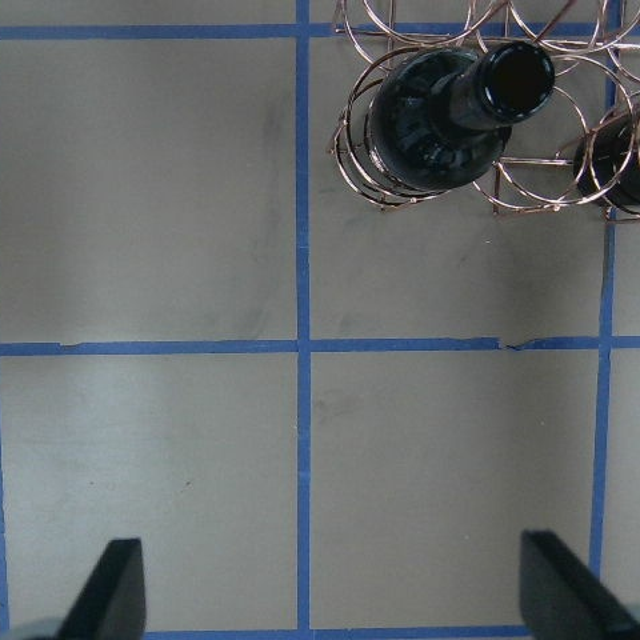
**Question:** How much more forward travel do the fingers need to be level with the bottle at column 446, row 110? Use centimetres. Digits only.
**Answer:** 12.4

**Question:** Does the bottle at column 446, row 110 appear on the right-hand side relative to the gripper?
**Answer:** Yes.

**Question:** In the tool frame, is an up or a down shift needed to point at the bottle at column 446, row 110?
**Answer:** up

